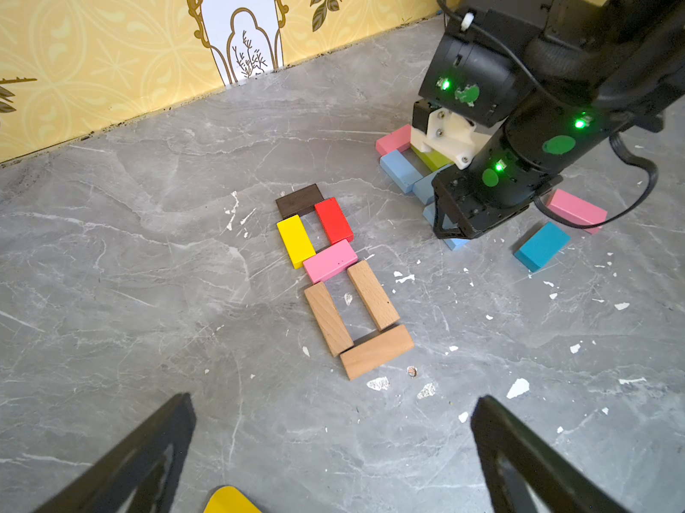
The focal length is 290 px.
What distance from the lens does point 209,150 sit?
43.2 cm

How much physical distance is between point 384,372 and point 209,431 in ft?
0.591

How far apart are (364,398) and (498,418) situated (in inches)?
8.84

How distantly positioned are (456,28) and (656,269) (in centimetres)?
37.0

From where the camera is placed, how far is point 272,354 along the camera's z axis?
0.308m

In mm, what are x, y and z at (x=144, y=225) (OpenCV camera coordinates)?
(-271, -41, 376)

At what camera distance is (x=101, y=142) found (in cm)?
43.9

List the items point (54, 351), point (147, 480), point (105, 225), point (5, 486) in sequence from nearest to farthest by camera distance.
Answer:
1. point (147, 480)
2. point (5, 486)
3. point (54, 351)
4. point (105, 225)

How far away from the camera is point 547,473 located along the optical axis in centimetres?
6.9

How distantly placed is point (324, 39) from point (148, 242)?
0.472 meters

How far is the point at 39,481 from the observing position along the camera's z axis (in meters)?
0.260

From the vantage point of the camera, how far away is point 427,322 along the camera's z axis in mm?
323

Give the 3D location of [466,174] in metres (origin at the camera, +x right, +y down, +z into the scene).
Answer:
(0.109, -0.069, 0.259)

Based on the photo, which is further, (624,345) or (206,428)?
(624,345)

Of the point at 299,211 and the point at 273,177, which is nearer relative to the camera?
the point at 299,211

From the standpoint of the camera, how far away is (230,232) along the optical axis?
371mm

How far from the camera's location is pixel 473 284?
34.2 centimetres
